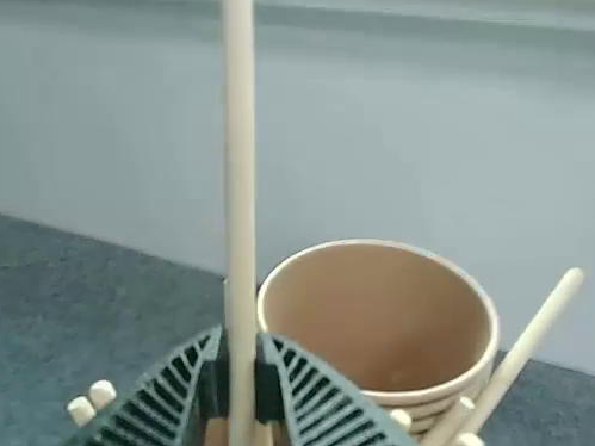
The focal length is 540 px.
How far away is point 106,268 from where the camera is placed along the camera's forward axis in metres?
0.588

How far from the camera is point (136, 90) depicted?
1.627ft

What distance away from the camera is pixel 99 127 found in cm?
53.2

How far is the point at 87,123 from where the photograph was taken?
53.6 centimetres

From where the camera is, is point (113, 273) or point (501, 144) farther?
point (113, 273)

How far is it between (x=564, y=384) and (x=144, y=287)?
0.401m

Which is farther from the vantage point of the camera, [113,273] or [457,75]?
[113,273]

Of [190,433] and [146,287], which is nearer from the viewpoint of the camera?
[190,433]

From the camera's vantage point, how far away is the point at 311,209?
457 millimetres

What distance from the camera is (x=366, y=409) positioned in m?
0.096

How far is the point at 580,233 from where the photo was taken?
1.234ft

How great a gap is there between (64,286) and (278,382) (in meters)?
0.505

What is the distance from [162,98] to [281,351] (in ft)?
1.352

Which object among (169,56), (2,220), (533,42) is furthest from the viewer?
(2,220)

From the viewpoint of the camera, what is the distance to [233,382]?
121mm

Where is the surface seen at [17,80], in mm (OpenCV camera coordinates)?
(-287, -146, 552)

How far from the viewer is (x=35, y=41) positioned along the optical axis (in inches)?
20.54

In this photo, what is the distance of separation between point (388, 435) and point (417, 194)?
33.8 centimetres

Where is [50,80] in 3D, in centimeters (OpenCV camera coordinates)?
(-24.5, -14.1, 53.4)

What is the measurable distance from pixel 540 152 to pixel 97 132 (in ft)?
1.320

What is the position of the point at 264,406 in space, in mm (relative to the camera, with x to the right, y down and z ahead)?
(-7, 39, 115)

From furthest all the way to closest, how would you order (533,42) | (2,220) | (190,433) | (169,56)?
(2,220) > (169,56) > (533,42) > (190,433)

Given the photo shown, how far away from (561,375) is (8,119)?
0.597m
